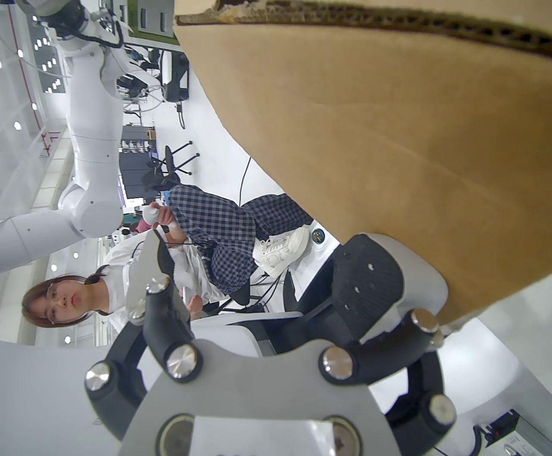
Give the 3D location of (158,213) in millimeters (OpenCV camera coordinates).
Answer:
(-410, -24, 757)

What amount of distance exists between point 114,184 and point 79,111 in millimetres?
157

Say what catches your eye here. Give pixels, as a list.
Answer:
- cardboard (365, 128)

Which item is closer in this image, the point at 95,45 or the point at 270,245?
the point at 95,45

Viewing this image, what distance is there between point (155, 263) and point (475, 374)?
0.580 m

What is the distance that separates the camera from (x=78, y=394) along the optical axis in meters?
0.215

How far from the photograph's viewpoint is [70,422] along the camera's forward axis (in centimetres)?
19.6

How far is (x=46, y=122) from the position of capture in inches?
178.54

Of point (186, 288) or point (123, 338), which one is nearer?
point (123, 338)

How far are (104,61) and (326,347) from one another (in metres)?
0.525

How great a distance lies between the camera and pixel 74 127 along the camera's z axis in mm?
358

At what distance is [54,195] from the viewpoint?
443.3 centimetres

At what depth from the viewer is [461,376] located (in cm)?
36.0

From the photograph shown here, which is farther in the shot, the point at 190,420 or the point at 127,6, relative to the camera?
the point at 127,6

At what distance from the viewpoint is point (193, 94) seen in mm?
2665

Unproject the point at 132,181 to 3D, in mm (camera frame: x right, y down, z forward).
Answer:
(-2760, -764, 4081)

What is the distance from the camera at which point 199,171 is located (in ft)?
9.623

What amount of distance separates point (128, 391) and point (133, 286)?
1.56 inches
